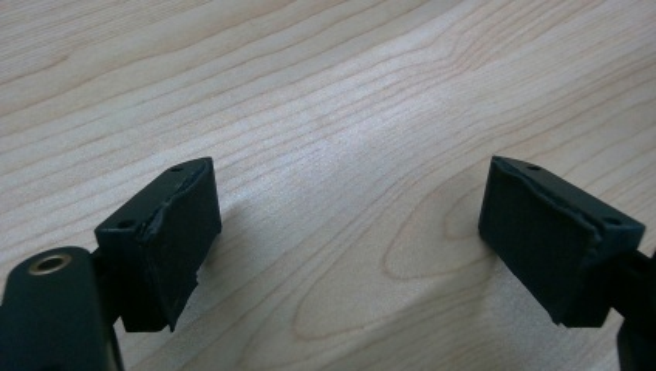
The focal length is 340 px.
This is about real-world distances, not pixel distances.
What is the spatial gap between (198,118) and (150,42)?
4.3cm

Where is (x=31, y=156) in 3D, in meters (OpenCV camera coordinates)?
(-0.098, -0.010, 0.110)

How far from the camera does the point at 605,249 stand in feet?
0.199

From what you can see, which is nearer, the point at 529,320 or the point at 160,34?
the point at 529,320

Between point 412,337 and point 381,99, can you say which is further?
point 381,99

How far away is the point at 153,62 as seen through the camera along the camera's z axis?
0.127 meters

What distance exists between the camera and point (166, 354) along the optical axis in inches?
3.44

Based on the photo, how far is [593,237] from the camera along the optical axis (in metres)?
0.061

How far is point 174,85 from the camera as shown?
0.123 meters

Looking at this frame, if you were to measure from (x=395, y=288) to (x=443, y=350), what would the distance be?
20 mm

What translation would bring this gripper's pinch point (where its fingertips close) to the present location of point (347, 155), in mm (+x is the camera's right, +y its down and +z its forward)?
(2, -5, 4)

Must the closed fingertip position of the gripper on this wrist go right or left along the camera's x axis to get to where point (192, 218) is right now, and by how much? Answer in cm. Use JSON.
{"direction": "left", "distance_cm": 3.6}

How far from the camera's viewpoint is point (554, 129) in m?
0.117

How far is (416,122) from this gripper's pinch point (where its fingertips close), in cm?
3.3

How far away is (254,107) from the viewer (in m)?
0.119

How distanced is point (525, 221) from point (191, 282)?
0.255 feet

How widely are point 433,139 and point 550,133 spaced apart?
1.63 inches

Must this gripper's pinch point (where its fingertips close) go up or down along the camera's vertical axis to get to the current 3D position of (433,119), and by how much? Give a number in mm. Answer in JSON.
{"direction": "up", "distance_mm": 19}

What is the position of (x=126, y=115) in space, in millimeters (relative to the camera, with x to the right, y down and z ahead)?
(-71, -25, 117)

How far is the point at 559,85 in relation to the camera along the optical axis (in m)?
0.125

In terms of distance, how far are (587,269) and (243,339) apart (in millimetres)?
80

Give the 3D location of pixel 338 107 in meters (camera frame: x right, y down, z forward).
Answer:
(0.003, -0.028, 0.120)

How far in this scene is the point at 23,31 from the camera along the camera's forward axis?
13.2 cm

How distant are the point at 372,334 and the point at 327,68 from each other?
0.093 m

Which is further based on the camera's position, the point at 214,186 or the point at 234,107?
the point at 234,107
